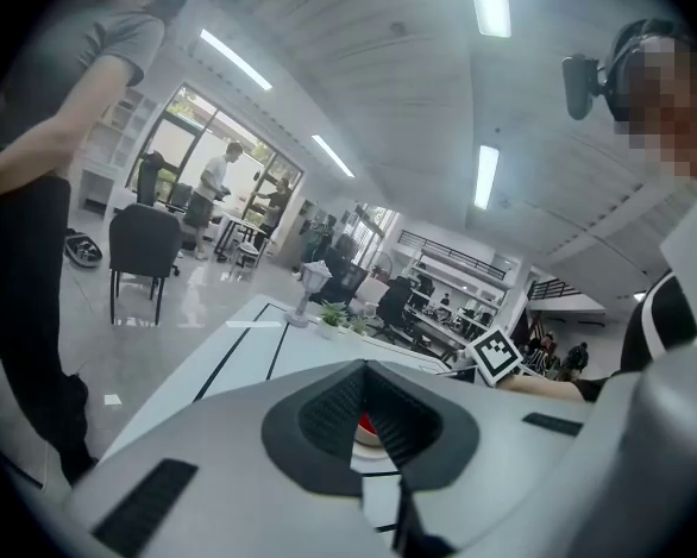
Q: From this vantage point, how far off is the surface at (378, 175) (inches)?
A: I'd say 135.5 inches.
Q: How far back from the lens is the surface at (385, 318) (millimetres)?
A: Depth: 3062 millimetres.
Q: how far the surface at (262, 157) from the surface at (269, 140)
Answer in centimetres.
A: Close to 41.4 centimetres.
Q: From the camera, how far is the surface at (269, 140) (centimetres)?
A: 332.6 centimetres, roughly.
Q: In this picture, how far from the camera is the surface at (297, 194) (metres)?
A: The camera is 4.251 metres from the surface at (297, 194).
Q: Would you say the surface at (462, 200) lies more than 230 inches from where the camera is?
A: No
